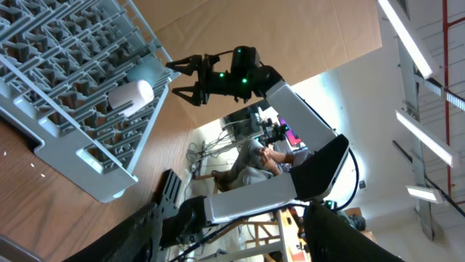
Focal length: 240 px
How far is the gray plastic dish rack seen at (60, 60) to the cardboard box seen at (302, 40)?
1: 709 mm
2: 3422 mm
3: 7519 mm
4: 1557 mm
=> 1
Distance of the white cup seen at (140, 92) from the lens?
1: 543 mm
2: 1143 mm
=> 1
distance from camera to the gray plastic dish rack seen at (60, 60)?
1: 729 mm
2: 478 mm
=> 2
